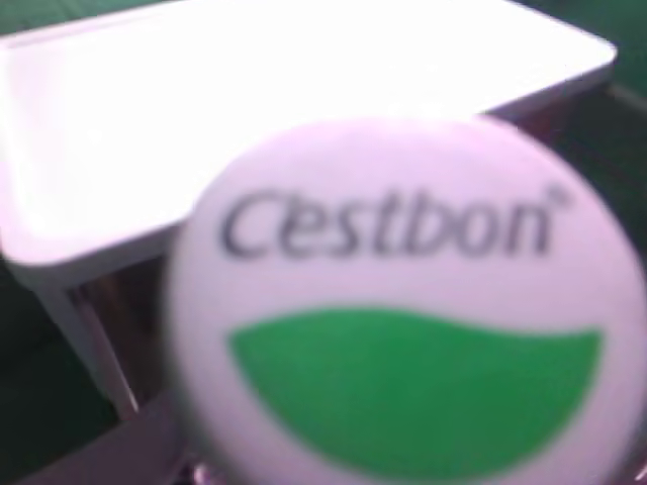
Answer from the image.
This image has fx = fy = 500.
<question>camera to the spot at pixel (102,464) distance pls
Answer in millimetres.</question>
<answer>69 mm</answer>
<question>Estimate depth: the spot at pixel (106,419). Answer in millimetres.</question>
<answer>446 mm</answer>
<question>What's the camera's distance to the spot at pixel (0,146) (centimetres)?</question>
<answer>27.7 cm</answer>
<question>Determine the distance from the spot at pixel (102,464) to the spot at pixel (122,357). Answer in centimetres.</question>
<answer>21.3 cm</answer>
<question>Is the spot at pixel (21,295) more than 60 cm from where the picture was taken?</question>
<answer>no</answer>
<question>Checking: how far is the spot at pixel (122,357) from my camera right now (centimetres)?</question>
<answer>26.5 cm</answer>
